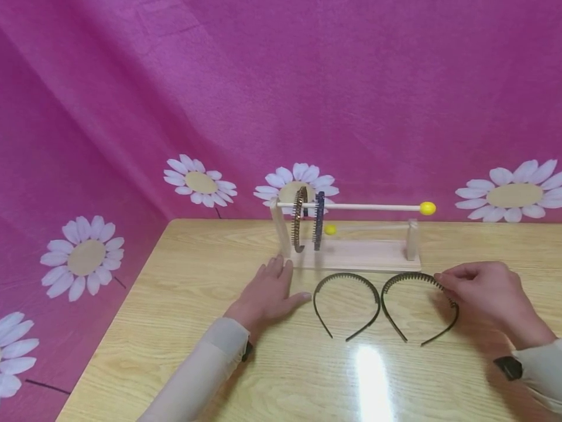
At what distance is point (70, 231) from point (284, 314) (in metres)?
0.417

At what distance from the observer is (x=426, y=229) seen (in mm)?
645

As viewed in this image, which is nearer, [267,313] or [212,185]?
[267,313]

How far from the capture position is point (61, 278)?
0.493 meters

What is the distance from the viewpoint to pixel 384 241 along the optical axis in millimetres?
643

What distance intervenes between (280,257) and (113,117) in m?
0.459

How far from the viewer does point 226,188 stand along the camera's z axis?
67.2cm

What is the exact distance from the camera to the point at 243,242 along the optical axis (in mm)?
726

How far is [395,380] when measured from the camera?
47.0 centimetres

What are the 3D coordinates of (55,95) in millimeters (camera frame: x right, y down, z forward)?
(-398, -226, 492)

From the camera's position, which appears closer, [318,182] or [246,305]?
[246,305]

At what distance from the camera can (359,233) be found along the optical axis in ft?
2.177

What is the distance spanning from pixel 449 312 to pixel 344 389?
0.228 metres

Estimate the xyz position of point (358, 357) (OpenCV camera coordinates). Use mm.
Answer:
(129, 269, 497)

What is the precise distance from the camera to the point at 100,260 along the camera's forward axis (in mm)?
577

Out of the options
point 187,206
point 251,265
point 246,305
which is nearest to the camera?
point 246,305

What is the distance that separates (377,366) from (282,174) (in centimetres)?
41.2

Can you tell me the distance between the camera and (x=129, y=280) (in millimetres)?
672

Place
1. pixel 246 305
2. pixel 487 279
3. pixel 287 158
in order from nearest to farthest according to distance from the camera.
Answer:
pixel 487 279 → pixel 246 305 → pixel 287 158

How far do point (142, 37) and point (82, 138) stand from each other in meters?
0.276

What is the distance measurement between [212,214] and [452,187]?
21.68 inches

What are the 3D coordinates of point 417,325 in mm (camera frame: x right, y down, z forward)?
(231, 215, 515)

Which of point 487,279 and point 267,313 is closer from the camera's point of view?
point 487,279
